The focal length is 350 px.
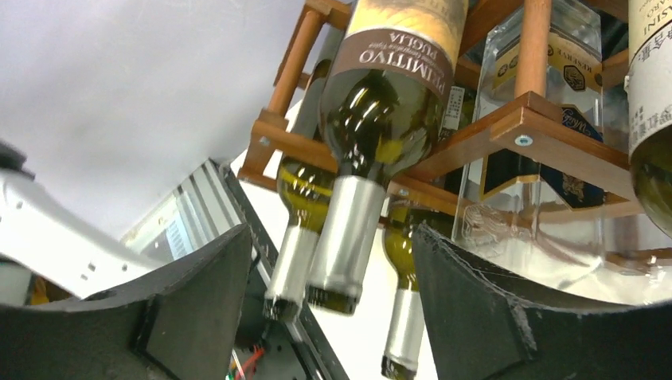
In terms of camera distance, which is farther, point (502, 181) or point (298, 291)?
point (298, 291)

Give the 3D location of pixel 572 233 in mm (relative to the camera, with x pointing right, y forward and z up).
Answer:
(129, 187, -24)

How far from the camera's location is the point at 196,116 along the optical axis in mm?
554

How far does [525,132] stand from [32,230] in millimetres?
384

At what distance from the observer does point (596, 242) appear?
0.628 ft

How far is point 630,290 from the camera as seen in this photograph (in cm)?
28.1

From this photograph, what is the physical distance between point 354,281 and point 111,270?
247 millimetres

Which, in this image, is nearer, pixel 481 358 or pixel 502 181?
pixel 481 358

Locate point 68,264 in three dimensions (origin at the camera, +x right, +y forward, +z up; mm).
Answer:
(-235, 297, -65)

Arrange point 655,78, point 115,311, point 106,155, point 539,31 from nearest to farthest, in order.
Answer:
1. point 115,311
2. point 655,78
3. point 539,31
4. point 106,155

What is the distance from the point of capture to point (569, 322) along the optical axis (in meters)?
0.049

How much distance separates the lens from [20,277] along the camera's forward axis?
0.595 metres

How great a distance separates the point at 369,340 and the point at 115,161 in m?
0.460

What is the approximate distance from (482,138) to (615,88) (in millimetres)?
133

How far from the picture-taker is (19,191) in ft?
1.002

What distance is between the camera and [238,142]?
2.069 feet

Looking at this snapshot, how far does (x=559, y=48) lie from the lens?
0.718 ft

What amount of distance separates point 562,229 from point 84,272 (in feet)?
1.197

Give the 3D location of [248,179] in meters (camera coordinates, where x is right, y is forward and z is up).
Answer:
(-0.077, 0.305, 0.009)

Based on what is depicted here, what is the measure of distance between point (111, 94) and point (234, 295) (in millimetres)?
468

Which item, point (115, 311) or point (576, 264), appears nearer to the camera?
point (115, 311)

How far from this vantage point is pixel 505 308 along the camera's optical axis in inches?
2.67

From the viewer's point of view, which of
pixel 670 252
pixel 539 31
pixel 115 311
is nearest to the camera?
pixel 115 311
